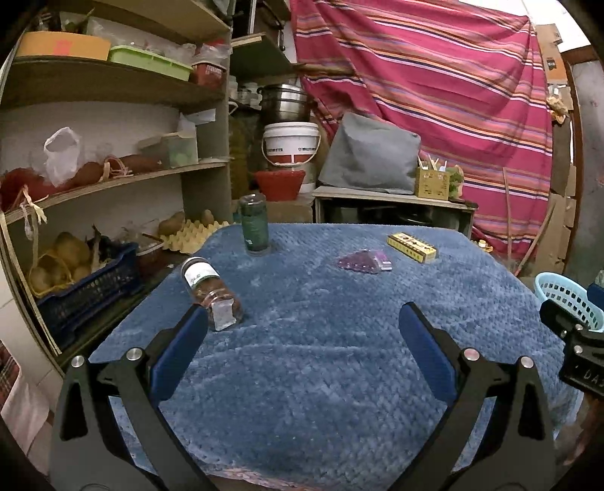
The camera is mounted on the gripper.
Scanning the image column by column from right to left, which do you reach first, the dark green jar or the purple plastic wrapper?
the purple plastic wrapper
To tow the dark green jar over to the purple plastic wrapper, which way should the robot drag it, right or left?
right
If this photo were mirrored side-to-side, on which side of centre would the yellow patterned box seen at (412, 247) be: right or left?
left
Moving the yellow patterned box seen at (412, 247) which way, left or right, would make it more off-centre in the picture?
right
